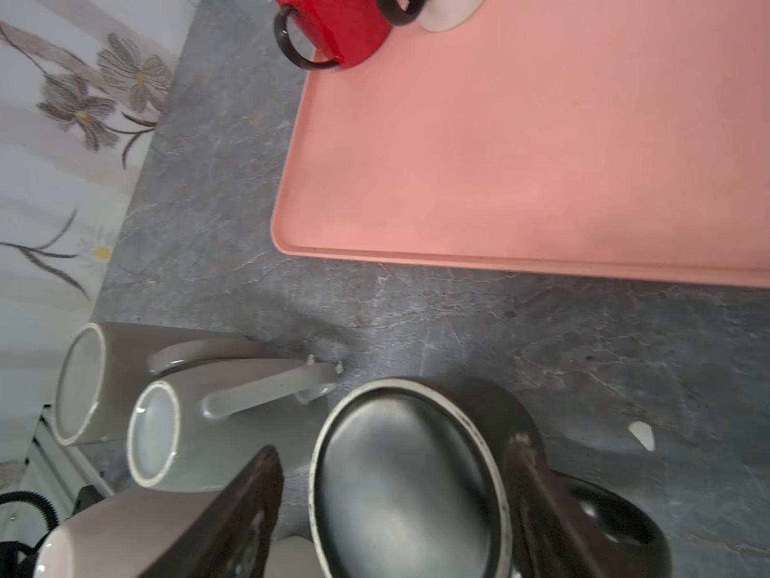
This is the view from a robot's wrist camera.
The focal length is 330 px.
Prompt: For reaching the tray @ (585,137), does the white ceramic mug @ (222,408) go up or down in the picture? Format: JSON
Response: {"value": "up"}

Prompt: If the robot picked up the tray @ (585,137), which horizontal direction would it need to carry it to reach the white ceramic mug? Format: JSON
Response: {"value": "left"}

